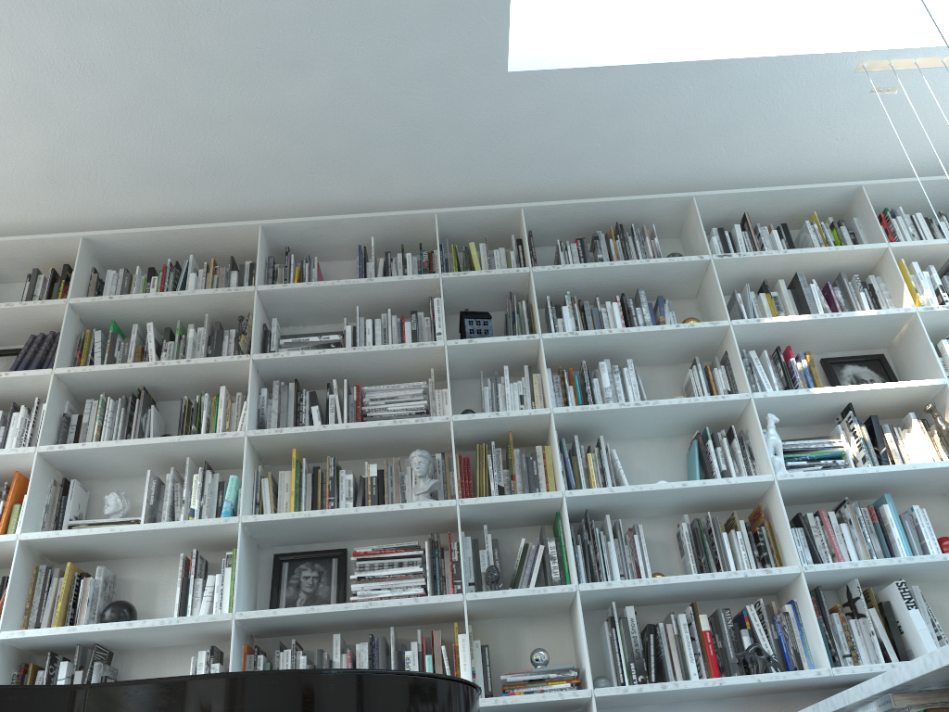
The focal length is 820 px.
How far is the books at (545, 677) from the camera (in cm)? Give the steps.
Edges: (500, 681), (578, 672)
Real size ≈ 28.7 cm
Apparent size = √((578 - 500)² + (681 - 672)²) = 79 px
Distance from the camera = focal length · real size / apparent size = 820 · 28.7 / 79 = 297.9 cm
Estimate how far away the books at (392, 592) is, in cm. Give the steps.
Edges: (350, 596), (425, 591)
Real size ≈ 29.6 cm
Apparent size = √((425 - 350)² + (596 - 591)²) = 75 px
Distance from the camera = focal length · real size / apparent size = 820 · 29.6 / 75 = 323.6 cm
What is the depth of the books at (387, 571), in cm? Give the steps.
Edges: (351, 576), (423, 569)
Real size ≈ 28.4 cm
Apparent size = √((423 - 351)² + (576 - 569)²) = 72 px
Distance from the camera = focal length · real size / apparent size = 820 · 28.4 / 72 = 323.4 cm
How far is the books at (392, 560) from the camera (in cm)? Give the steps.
Edges: (353, 565), (422, 558)
Real size ≈ 27.8 cm
Apparent size = √((422 - 353)² + (565 - 558)²) = 69 px
Distance from the camera = focal length · real size / apparent size = 820 · 27.8 / 69 = 330.4 cm
